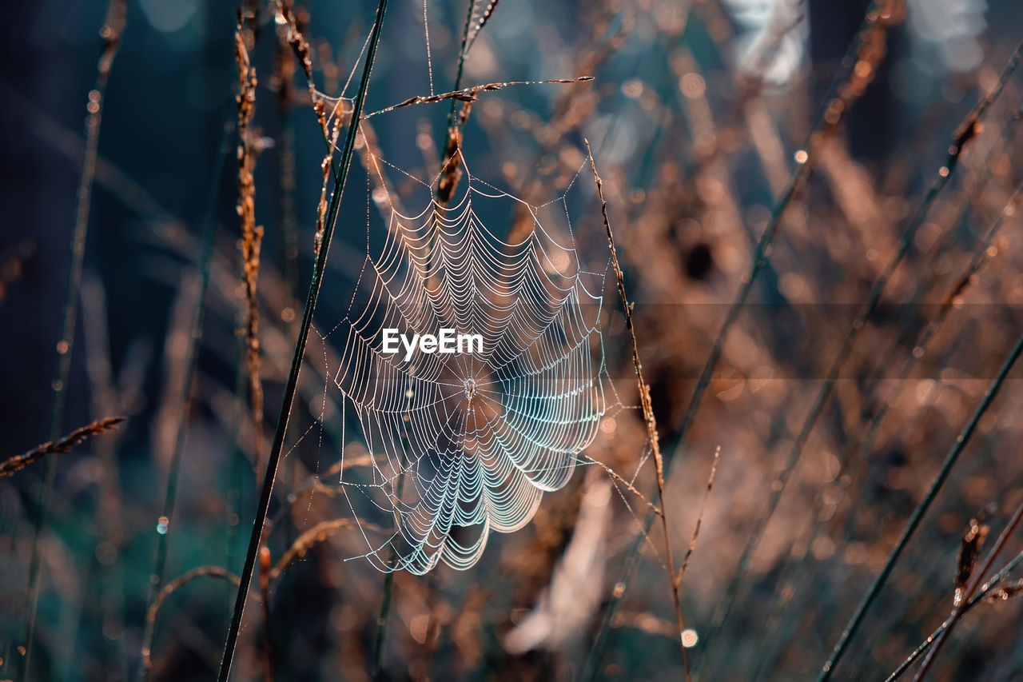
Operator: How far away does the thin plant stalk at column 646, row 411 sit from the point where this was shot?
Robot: 47.6 centimeters
